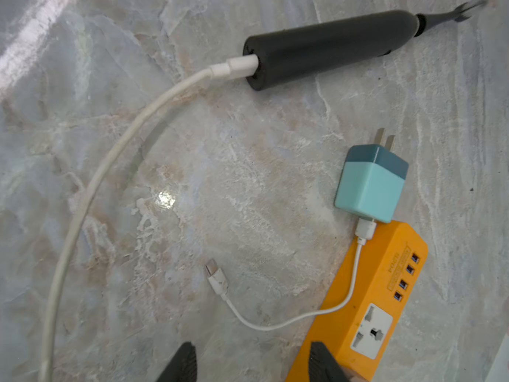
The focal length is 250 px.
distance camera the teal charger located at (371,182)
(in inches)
6.7 inches
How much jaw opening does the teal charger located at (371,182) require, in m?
0.046 metres
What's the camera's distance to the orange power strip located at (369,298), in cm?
17.8 centimetres
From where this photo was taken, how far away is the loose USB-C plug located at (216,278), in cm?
15.2 centimetres
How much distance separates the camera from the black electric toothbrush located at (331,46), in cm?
14.5 centimetres
